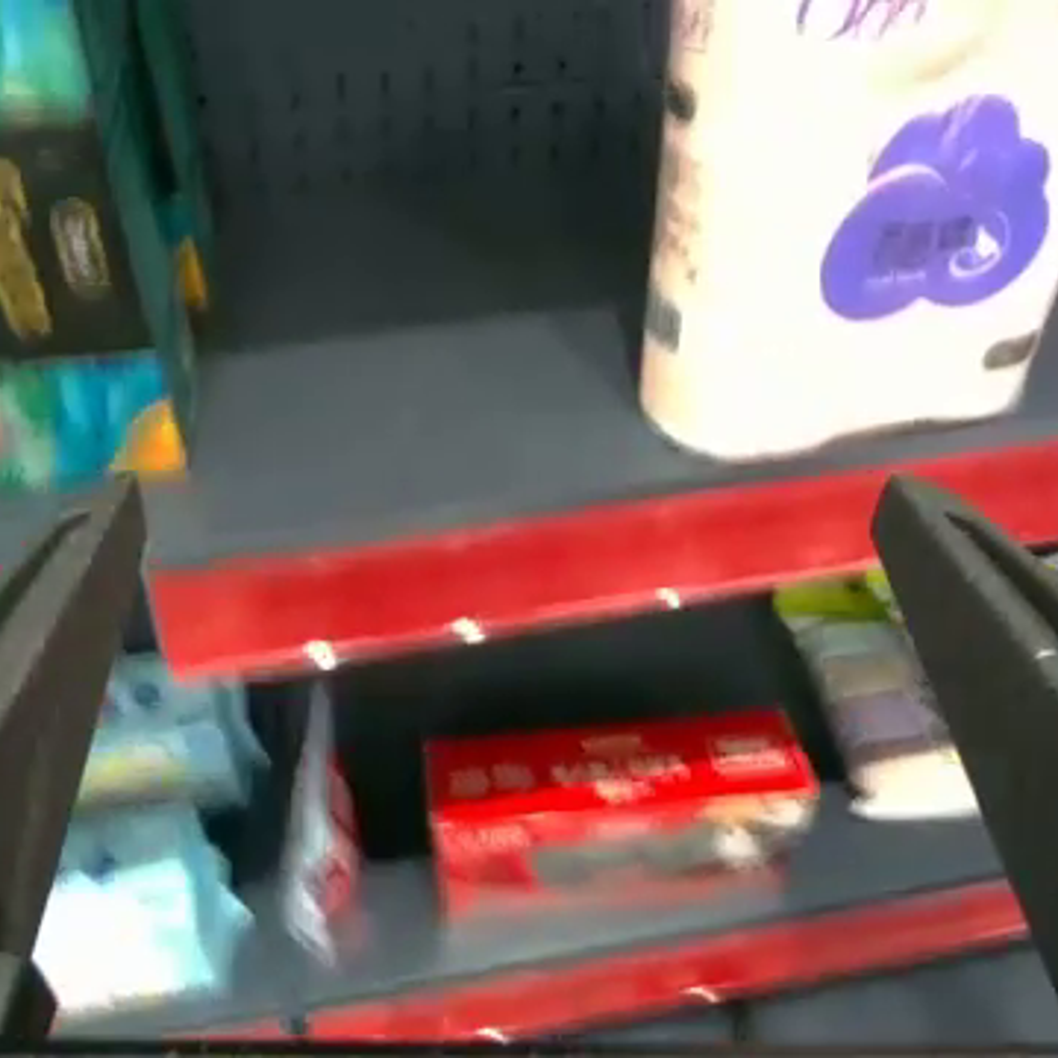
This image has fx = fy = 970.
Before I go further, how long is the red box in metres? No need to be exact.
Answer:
It measures roughly 0.24 meters.
